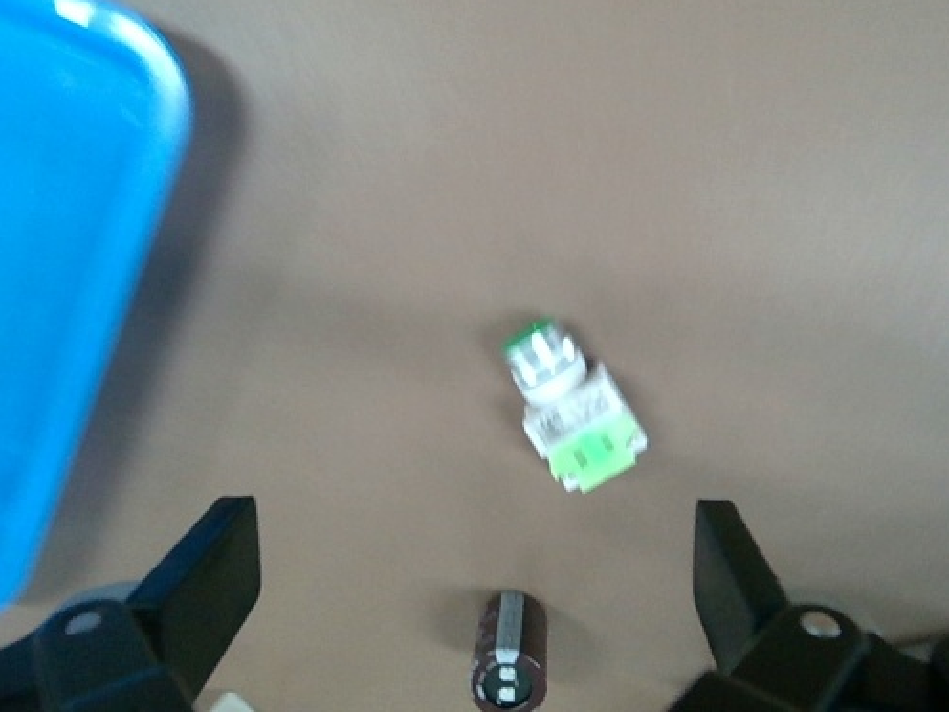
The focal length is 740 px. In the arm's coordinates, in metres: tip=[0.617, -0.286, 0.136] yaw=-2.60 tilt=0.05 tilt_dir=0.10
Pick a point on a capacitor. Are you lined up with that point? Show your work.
Capacitor: at (504, 651)
Where the gripper would land: (514, 387)
Gap right in the picture ≈ -0.003 m
Gap up in the picture ≈ -0.092 m
Picture right, in the arm's axes = (cos(yaw), sin(yaw)) = (cos(-2.60), sin(-2.60)) = (-0.857, -0.516)
Picture up, in the arm's axes = (-sin(yaw), cos(yaw)) = (0.516, -0.857)
Move = gap right × picture right + gap up × picture up = -0.003 × (-0.857, -0.516) + (-0.092) × (0.516, -0.857) = (-0.045, 0.080) m
New position = tip + move = (0.617, -0.286) + (-0.045, 0.080) = (0.572, -0.206) m
Distance to move = √((-0.045)² + 0.080²) = 0.092 m
Lined up (within 0.02 m)? 0.092 ≥ 0.02, so no
